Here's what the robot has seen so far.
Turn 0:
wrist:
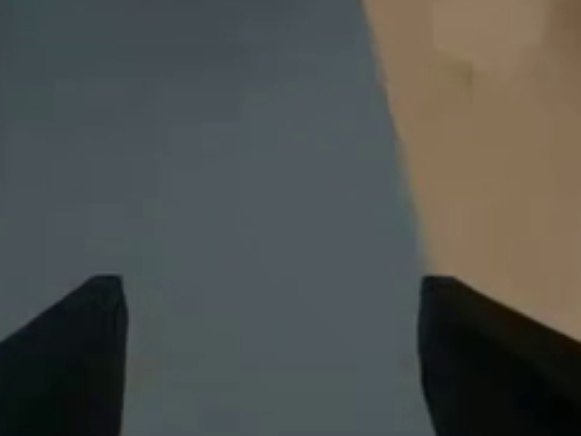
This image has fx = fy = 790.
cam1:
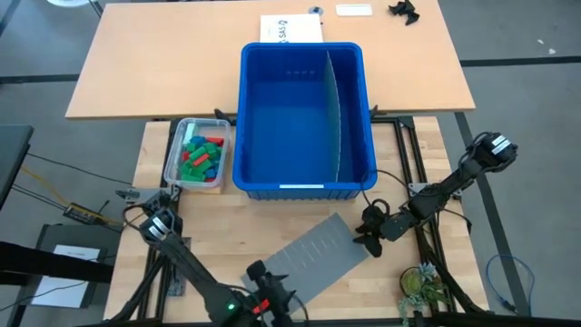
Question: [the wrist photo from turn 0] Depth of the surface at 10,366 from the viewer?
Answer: 7.4 centimetres

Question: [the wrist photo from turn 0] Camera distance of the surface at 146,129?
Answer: 30.5 centimetres

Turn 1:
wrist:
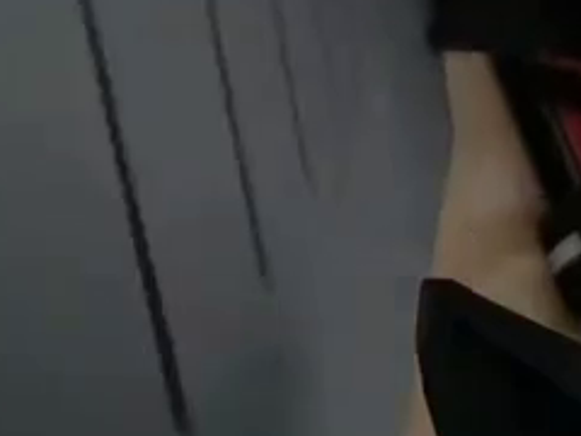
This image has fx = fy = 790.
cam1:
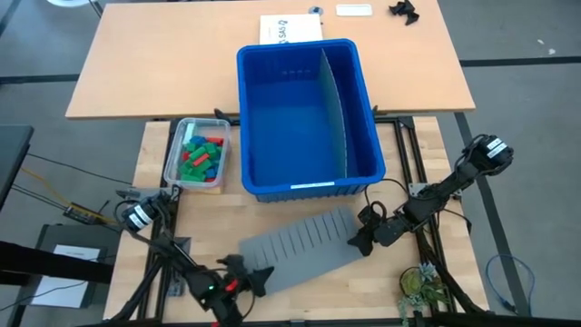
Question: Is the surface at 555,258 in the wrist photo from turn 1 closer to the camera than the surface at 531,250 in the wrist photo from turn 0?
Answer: no

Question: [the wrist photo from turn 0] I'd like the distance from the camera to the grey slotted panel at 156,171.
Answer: 29.6 centimetres

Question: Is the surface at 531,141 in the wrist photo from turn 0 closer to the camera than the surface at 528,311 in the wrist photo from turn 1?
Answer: yes

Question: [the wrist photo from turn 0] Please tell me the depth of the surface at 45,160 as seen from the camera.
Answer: 29.3 centimetres

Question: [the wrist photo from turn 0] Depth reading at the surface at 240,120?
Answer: 31.2 centimetres

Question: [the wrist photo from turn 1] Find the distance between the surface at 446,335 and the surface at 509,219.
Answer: 41.4 centimetres

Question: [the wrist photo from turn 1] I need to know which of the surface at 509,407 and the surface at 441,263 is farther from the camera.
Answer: the surface at 441,263

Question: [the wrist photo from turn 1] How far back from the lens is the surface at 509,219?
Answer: 49.7 centimetres

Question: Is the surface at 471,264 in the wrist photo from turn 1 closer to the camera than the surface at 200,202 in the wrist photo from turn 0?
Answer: no

